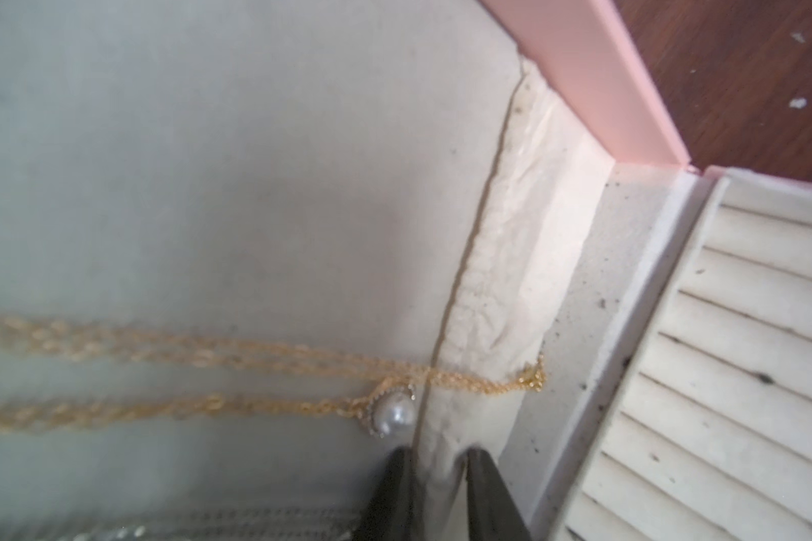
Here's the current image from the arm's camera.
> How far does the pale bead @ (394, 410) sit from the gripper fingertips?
Around 22 millimetres.
